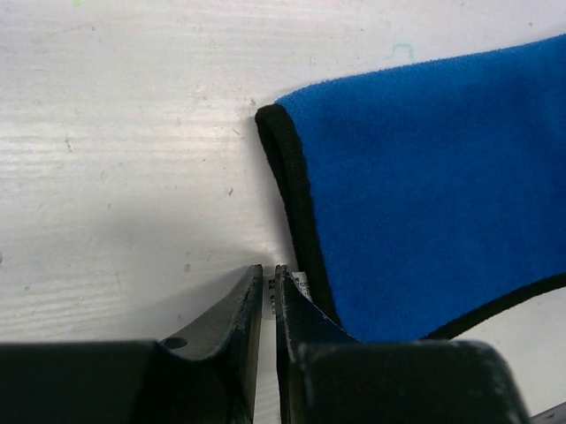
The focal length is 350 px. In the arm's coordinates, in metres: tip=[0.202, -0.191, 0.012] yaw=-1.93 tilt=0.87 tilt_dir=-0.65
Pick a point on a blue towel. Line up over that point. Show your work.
Blue towel: at (419, 172)
Going straight down, the gripper lands at: (267, 270)
Gap right in the image ~ 0.074 m
Gap up in the image ~ 0.045 m
Image right, in the arm's axes = (cos(yaw), sin(yaw)) = (cos(-1.93), sin(-1.93)) = (-0.352, -0.936)
Image up, in the arm's axes = (-sin(yaw), cos(yaw)) = (0.936, -0.352)
Move = gap right * image right + gap up * image up = 0.074 * (-0.352, -0.936) + 0.045 * (0.936, -0.352) = (0.016, -0.085) m
New position = tip + move = (0.202, -0.191) + (0.016, -0.085) = (0.218, -0.276) m
Length of the move = sqrt(0.016**2 + (-0.085)**2) = 0.086 m
Lined up before moving (within 0.02 m)? 0.086 >= 0.02, so no
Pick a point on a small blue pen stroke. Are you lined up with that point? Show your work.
Small blue pen stroke: at (400, 46)
Going straight down, the gripper lands at: (267, 270)
Gap right in the image ~ 0.069 m
Gap up in the image ~ 0.109 m
Image right, in the arm's axes = (cos(yaw), sin(yaw)) = (cos(-1.93), sin(-1.93)) = (-0.352, -0.936)
Image up, in the arm's axes = (-sin(yaw), cos(yaw)) = (0.936, -0.352)
Move = gap right * image right + gap up * image up = 0.069 * (-0.352, -0.936) + 0.109 * (0.936, -0.352) = (0.078, -0.103) m
New position = tip + move = (0.202, -0.191) + (0.078, -0.103) = (0.280, -0.294) m
Length of the move = sqrt(0.078**2 + (-0.103)**2) = 0.129 m
Lined up (within 0.02 m)? 0.129 >= 0.02, so no
